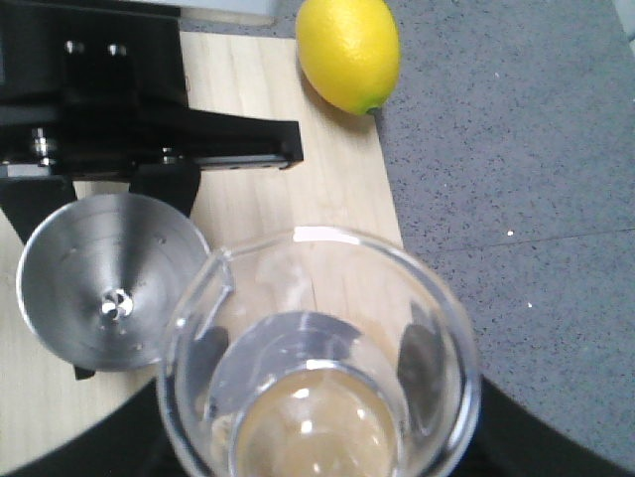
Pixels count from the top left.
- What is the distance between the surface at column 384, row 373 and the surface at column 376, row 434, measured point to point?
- 1 centimetre.
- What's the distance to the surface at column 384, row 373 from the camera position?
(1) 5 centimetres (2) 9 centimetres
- (2) 9 centimetres
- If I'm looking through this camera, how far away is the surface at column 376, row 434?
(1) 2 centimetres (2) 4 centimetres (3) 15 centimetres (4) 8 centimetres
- (4) 8 centimetres
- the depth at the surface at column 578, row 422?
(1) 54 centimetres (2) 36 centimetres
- (2) 36 centimetres
